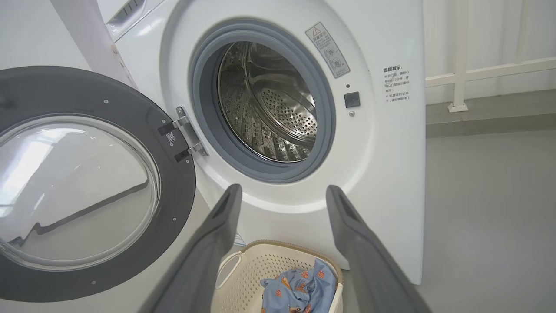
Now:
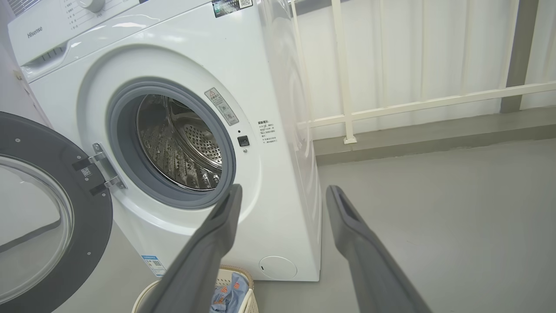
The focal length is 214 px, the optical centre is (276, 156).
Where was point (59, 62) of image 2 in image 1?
[140, 13]
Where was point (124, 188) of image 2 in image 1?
[206, 155]
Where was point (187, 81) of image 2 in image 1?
[283, 17]
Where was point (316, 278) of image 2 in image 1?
[419, 281]
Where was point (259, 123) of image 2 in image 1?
[385, 71]
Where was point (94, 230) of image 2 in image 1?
[180, 196]
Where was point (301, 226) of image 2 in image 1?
[420, 218]
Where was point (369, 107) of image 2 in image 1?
[490, 64]
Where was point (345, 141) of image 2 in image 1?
[450, 108]
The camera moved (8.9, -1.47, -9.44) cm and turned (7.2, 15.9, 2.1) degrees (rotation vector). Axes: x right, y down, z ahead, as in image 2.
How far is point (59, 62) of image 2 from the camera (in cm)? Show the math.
Match in image 1: (140, 13)
Lens distortion: too large to triangulate
Depth ≈ 43.6 cm
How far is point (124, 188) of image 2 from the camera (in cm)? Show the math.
Match in image 1: (206, 155)
Lens distortion: small
Without the rotation = (206, 155) rotated by (-7.2, -15.9, -2.1) degrees = (131, 188)
Parallax in x = 131 − 124 = 7 px, too small to triangulate
Depth ≈ 58.4 cm
